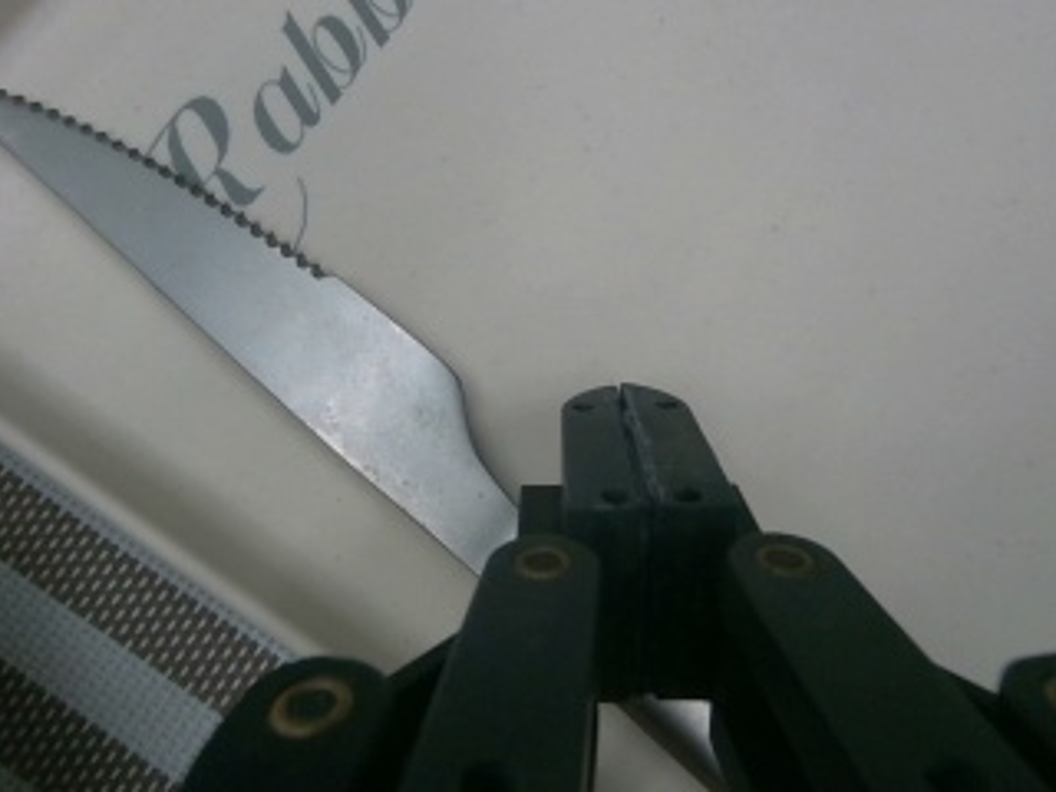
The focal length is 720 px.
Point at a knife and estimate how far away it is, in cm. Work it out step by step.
Location: (367, 387)
Edges: (205, 332), (281, 245)
Span in pixels = sqrt((281 - 205)^2 + (332 - 245)^2) = 116 px
Actual span ≈ 1.9 cm
Distance = focal length * actual span / span in pixels = 720 * 1.9 / 116 = 11.8 cm
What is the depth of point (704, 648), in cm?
7.8
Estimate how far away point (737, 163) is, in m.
0.124
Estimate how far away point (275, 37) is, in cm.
12.5
